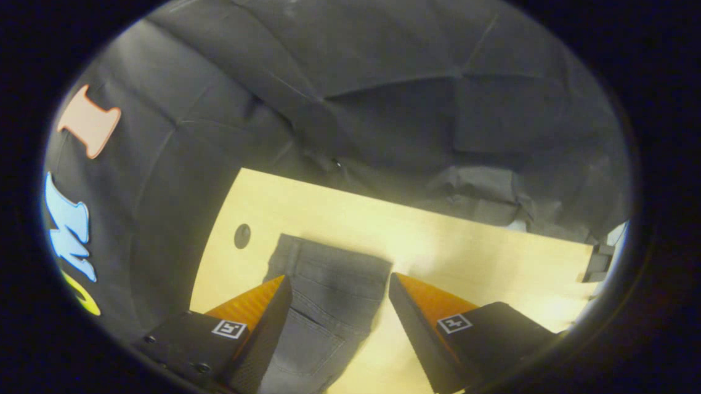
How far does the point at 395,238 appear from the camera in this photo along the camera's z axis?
0.199m

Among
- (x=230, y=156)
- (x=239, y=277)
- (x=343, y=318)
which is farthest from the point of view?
(x=230, y=156)

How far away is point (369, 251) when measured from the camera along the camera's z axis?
205 mm

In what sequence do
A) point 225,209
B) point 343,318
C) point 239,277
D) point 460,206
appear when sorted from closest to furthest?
point 343,318 < point 239,277 < point 225,209 < point 460,206

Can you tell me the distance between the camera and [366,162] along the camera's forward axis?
65.8cm

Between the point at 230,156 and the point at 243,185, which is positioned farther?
the point at 230,156

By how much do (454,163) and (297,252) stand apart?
0.593 meters

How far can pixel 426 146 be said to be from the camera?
52.6 centimetres

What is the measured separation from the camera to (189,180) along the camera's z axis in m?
0.435

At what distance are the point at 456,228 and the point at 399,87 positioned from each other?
0.327 m

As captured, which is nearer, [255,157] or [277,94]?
[277,94]

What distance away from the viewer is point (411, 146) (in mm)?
542

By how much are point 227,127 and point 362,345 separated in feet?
2.192

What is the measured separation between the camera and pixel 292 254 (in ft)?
0.797

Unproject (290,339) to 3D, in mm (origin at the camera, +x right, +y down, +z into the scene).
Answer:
(-76, 217, 189)

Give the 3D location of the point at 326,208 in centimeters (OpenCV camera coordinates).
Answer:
(-3.1, 1.7, 25.4)

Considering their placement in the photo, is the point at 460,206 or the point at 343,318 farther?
the point at 460,206

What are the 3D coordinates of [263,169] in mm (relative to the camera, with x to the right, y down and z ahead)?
(-307, -110, 643)

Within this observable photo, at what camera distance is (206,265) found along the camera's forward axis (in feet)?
1.092

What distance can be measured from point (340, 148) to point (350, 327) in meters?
0.566

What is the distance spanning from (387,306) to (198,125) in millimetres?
654

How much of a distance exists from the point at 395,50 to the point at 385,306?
40.4cm

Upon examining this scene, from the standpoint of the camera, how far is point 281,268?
0.241 m
